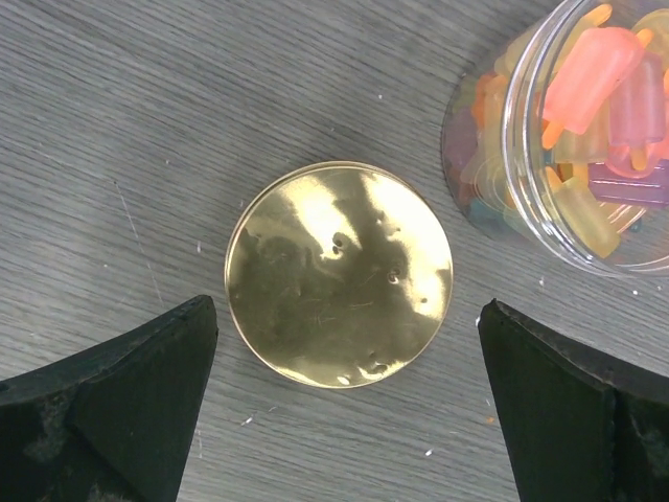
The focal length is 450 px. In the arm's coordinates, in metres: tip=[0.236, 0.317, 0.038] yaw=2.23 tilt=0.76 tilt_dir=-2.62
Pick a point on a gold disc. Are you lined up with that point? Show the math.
Gold disc: pixel (338, 274)
Going straight down, the gripper lands at: (342, 301)
Gap right in the image ≈ -0.001 m
Gap up in the image ≈ 0.010 m
Image right, in the arm's axes = (cos(yaw), sin(yaw)) = (cos(2.23), sin(2.23)) = (-0.612, 0.790)
Image up, in the arm's axes = (-sin(yaw), cos(yaw)) = (-0.790, -0.612)
Move = gap right · image right + gap up · image up = -0.001 · (-0.612, 0.790) + 0.010 · (-0.790, -0.612) = (-0.007, -0.007) m
Target = tip + move = (0.236, 0.317) + (-0.007, -0.007) = (0.229, 0.310) m
Distance to move = √((-0.007)² + (-0.007)²) = 0.010 m
Lined up (within 0.02 m)? 0.010 < 0.02, so yes
